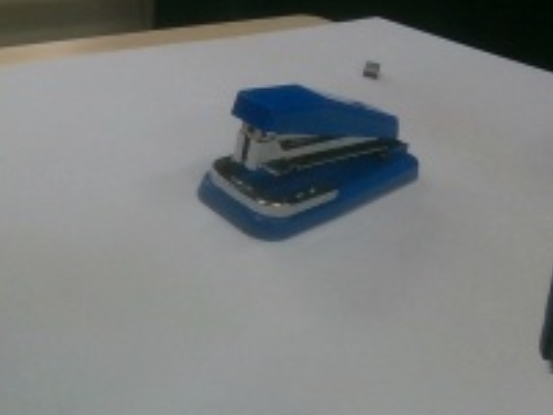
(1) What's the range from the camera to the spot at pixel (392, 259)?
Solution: 28.4 cm
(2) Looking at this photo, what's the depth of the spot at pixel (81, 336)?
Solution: 20.4 cm
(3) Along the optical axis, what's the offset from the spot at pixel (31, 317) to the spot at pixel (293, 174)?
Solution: 9.2 cm
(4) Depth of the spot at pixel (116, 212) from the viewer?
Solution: 27.5 cm
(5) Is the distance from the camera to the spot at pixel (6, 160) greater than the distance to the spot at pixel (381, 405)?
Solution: Yep
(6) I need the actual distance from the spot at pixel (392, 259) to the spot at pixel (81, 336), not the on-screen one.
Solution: 14.7 cm
